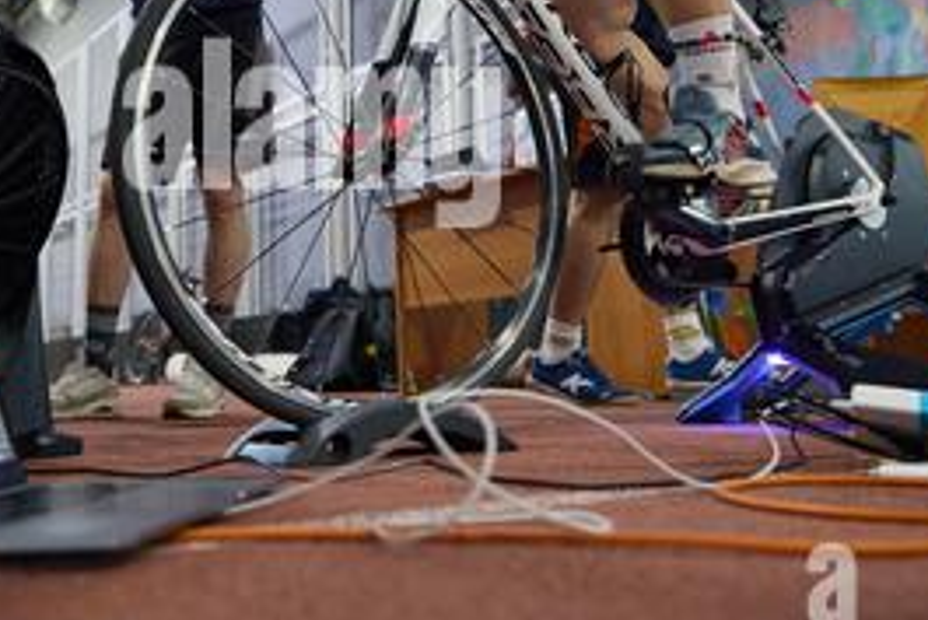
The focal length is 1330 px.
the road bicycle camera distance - 6.6 ft.
